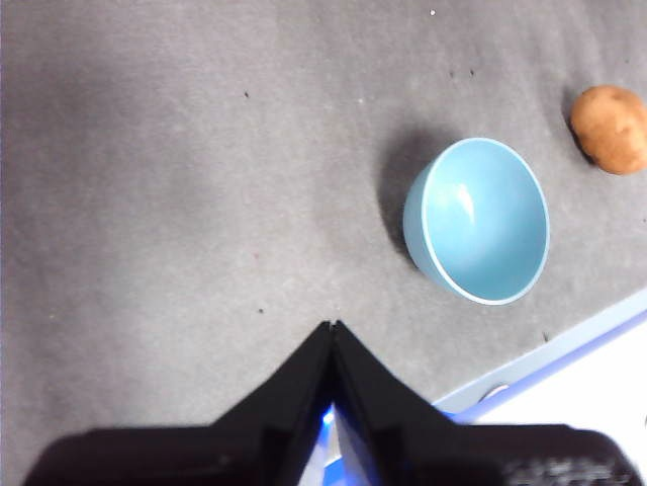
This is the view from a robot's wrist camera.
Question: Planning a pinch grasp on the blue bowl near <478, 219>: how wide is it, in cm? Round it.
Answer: 12

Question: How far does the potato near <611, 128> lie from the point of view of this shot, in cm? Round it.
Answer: 44

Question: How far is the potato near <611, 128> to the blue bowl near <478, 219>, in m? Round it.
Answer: 0.17

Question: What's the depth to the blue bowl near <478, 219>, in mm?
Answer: 386

